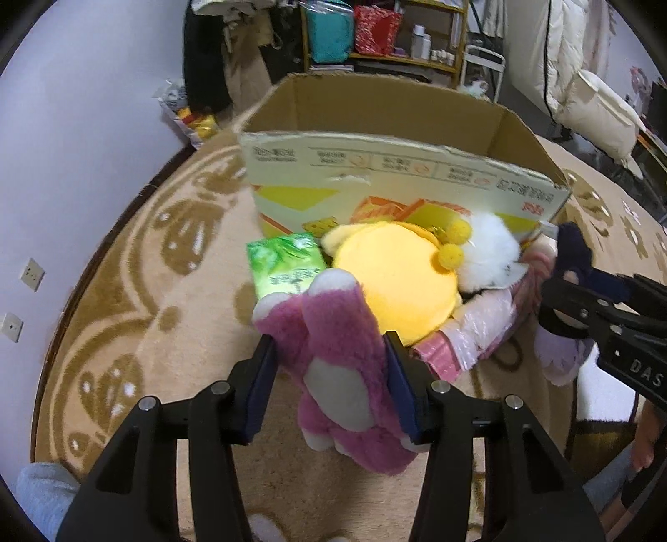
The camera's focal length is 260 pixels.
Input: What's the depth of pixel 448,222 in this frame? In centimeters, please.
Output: 17.6 cm
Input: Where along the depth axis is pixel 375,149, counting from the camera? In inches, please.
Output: 5.2 in
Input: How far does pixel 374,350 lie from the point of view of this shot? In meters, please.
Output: 0.097 m
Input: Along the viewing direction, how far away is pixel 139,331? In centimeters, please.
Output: 18.6 cm
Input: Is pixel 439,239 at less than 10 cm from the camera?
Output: no
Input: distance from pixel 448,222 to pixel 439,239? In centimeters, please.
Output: 2.3 cm
